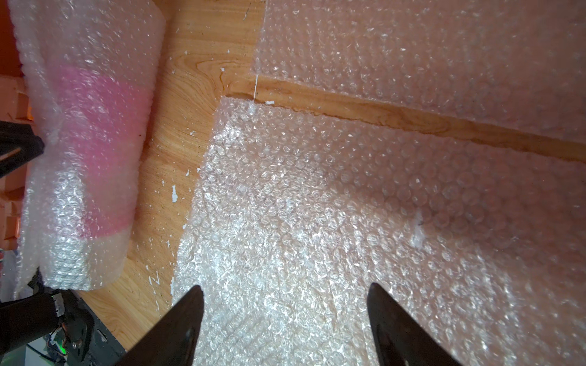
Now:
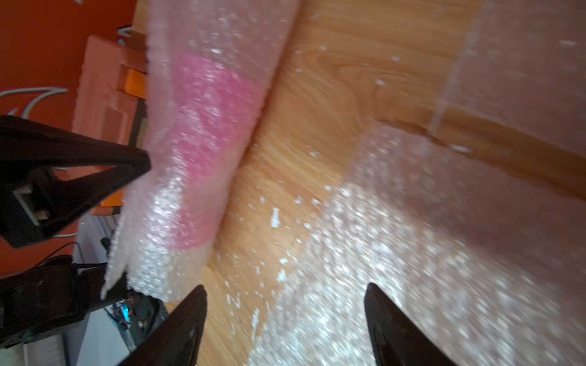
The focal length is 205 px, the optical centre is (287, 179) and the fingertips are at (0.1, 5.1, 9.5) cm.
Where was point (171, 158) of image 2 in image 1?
[65, 153]
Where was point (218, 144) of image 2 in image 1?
[110, 137]
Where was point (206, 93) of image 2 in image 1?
[88, 95]
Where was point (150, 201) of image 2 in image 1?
[52, 195]
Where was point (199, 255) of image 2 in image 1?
[115, 241]
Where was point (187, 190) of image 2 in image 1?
[87, 179]
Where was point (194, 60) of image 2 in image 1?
[70, 70]
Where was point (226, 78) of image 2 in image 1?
[105, 81]
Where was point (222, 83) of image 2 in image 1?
[102, 86]
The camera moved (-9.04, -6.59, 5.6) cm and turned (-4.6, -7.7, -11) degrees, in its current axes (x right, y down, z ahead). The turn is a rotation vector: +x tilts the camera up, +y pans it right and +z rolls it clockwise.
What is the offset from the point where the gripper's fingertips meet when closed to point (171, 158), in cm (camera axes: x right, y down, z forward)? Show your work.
Same point in image 1: (65, 153)
Lens distortion: small
Corrected for the turn = (65, 153) rotated by (4.6, 7.7, 11) degrees = (123, 105)
Shift in y = 105 − 158 = -53 px
Pixels from centre = 105 − 179 = -74 px
Depth = (focal length × move down − pixels from centre × move ahead) / shift = (205 × (-6.59) − (-74) × 5.6) / (-53) = (-1350.95 − (-414.4)) / (-53) = -936.55 / (-53) = 17.7 cm
Right of the camera = (x − centre x) × depth / focal length = (171 − 287) × 17.7 / 205 = -10.0 cm
Down from the camera = (y − centre y) × depth / focal length = (158 − 179) × 17.7 / 205 = -1.8 cm
From the fingertips = (right, down, depth) − fingertips = (-10.0, -1.8, 17.7) − (0.1, 5.1, 9.5) = (-10.1, -6.9, 8.2) cm
Between the fingers? no
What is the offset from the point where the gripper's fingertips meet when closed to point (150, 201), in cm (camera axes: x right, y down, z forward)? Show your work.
Same point in image 1: (52, 195)
Lens distortion: small
Corrected for the turn = (52, 195) rotated by (4.6, 7.7, 11) degrees = (109, 140)
Shift in y = 140 − 201 = -61 px
Pixels from centre = 140 − 179 = -39 px
Depth = (focal length × move down − pixels from centre × move ahead) / shift = (205 × (-6.59) − (-39) × 5.6) / (-61) = (-1350.95 − (-218.4)) / (-61) = -1132.55 / (-61) = 18.6 cm
Right of the camera = (x − centre x) × depth / focal length = (150 − 287) × 18.6 / 205 = -12.4 cm
Down from the camera = (y − centre y) × depth / focal length = (201 − 179) × 18.6 / 205 = 2.0 cm
From the fingertips = (right, down, depth) − fingertips = (-12.4, 2.0, 18.6) − (0.1, 5.1, 9.5) = (-12.5, -3.1, 9.1) cm
Between the fingers? no
